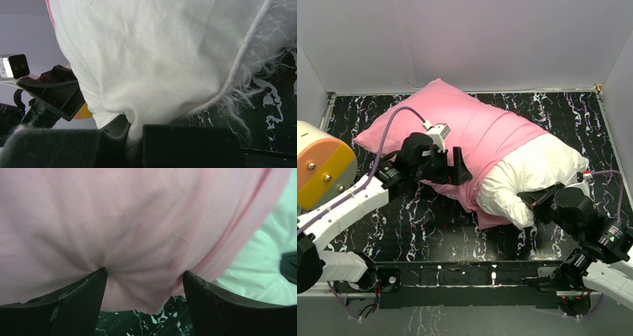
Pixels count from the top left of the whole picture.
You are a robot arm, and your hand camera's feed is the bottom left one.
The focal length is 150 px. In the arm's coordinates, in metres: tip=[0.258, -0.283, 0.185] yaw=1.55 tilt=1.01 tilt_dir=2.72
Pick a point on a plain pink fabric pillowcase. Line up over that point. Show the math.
Plain pink fabric pillowcase: pixel (122, 220)
Where the gripper would land: (143, 271)
Offset right in the picture ≈ -0.025 m
Offset up in the picture ≈ 0.046 m
Picture right, in the arm's axes = (cos(yaw), sin(yaw)) = (cos(1.55), sin(1.55)) = (0.021, 1.000)
Picture up, in the arm's axes = (-sin(yaw), cos(yaw)) = (-1.000, 0.021)
Move = offset right × picture right + offset up × picture up = -0.025 × (0.021, 1.000) + 0.046 × (-1.000, 0.021) = (-0.047, -0.024) m
New position = tip + move = (0.258, -0.283) + (-0.047, -0.024) = (0.211, -0.307) m
Length of the move = √((-0.047)² + (-0.024)²) = 0.053 m
Already lined up (within 0.02 m)? 0.053 ≥ 0.02, so no
